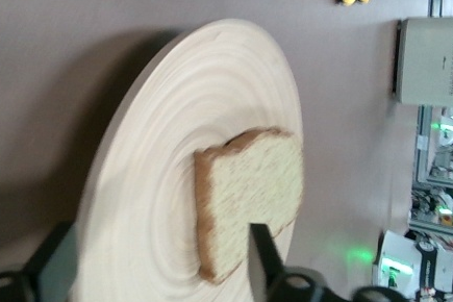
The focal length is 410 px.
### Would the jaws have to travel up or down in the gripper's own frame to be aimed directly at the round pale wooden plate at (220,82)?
Up.

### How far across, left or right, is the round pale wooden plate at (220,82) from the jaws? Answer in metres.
Right by 0.04 m.

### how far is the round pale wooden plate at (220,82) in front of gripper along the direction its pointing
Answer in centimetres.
17 cm.

